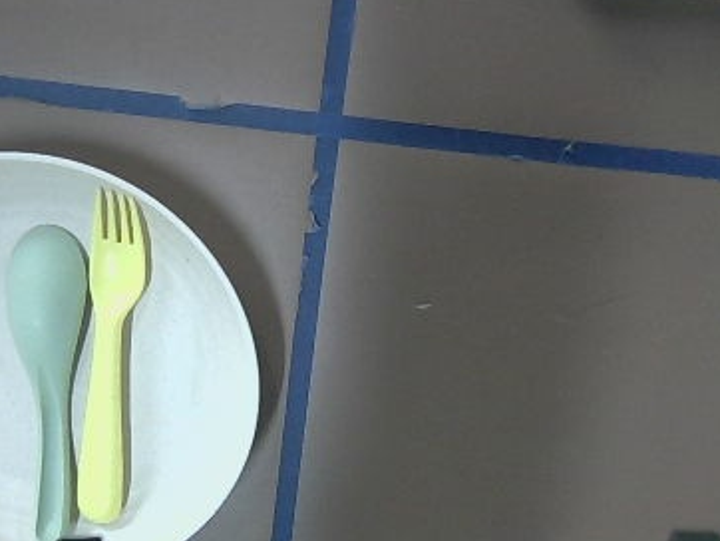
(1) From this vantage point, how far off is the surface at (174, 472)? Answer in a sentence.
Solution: Its depth is about 16.6 in.
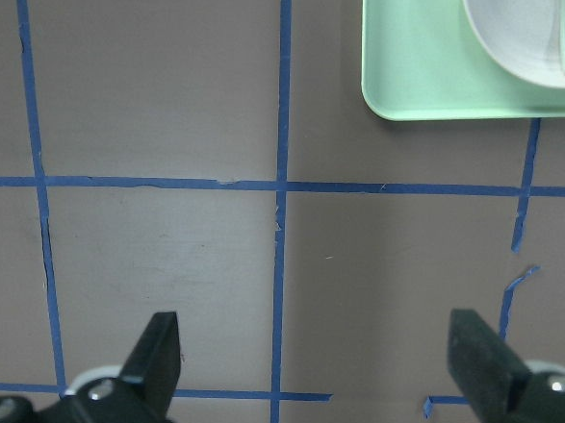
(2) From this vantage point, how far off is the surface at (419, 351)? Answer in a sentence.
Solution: Its depth is about 18.9 in.
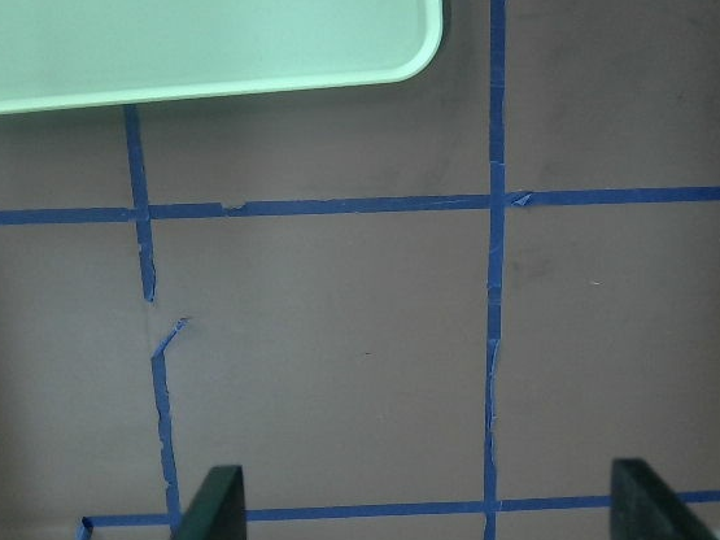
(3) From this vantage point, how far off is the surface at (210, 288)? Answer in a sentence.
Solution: Its depth is about 16.7 in.
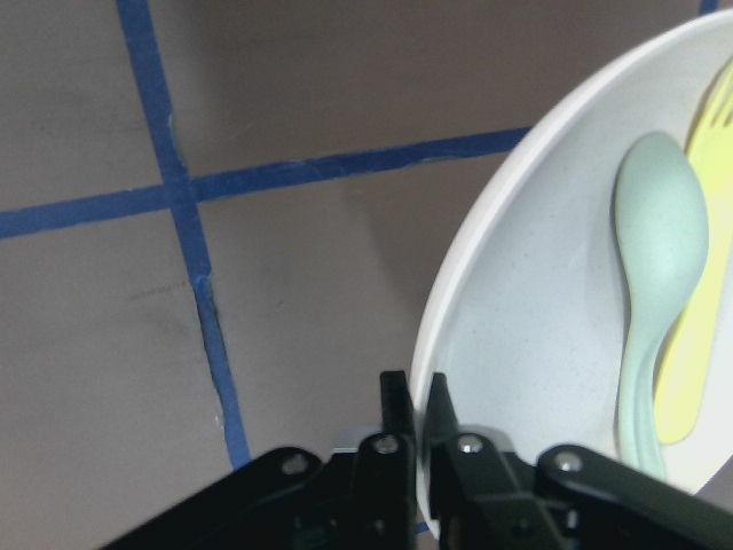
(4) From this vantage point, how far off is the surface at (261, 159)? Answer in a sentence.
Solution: Its depth is about 8.3 in.
